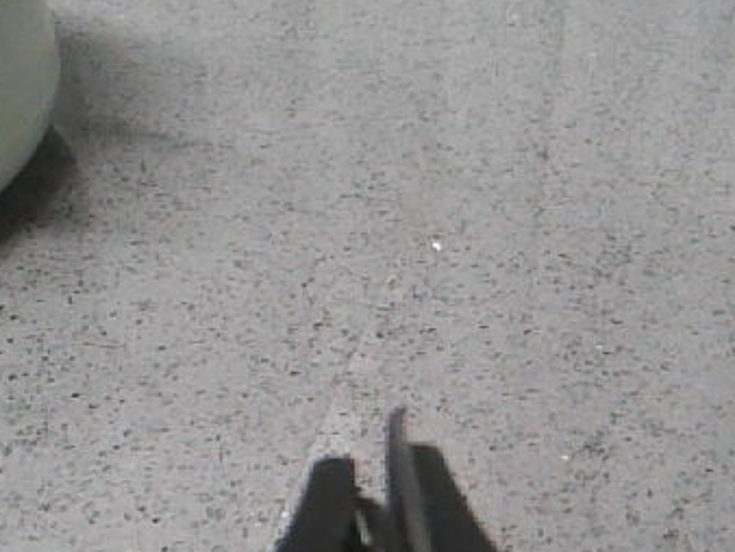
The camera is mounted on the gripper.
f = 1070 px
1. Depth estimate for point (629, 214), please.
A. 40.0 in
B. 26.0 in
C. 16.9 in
C. 16.9 in
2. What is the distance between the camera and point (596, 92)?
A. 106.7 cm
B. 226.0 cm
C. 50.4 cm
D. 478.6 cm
C. 50.4 cm
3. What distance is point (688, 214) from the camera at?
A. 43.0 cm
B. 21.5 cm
A. 43.0 cm
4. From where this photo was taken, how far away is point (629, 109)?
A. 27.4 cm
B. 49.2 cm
B. 49.2 cm
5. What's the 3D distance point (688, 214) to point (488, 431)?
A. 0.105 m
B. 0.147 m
B. 0.147 m
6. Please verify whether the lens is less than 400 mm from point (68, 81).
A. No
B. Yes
A. No
